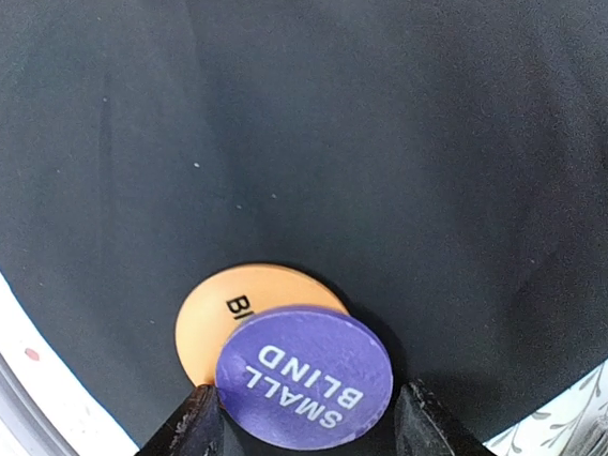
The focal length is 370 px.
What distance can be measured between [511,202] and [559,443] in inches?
4.12

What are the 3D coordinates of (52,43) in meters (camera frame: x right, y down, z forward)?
(-0.073, -0.053, 0.079)

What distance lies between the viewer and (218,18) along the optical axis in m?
0.08

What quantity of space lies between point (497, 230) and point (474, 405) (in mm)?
51

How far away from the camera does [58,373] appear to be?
0.333 feet

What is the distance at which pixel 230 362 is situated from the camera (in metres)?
0.08

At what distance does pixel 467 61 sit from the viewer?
75mm

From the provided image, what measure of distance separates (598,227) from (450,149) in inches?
2.00

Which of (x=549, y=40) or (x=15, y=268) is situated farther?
(x=15, y=268)

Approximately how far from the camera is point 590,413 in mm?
98

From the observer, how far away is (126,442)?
0.347ft

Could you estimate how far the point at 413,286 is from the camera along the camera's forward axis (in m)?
0.09

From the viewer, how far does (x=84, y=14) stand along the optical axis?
7.7 cm

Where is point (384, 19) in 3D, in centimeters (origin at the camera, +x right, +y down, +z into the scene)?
(1.9, -4.9, 7.4)

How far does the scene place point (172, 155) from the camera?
84 millimetres

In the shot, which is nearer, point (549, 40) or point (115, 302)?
point (549, 40)

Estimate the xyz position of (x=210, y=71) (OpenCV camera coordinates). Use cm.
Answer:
(-2.2, -3.7, 7.9)

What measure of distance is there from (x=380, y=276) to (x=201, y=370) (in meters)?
0.05

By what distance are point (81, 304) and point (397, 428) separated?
3.92 inches

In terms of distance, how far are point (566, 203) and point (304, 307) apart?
0.07 m
